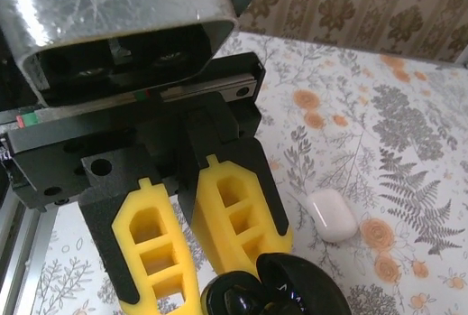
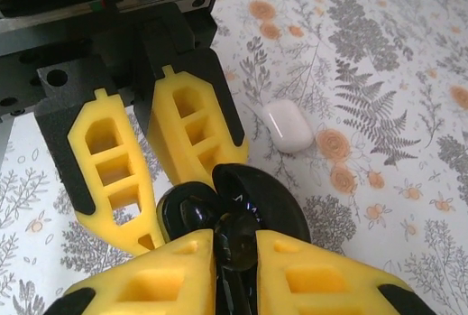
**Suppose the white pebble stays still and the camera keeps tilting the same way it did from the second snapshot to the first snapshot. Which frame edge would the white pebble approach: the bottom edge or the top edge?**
the bottom edge

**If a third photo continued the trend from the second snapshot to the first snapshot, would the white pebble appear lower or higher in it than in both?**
lower

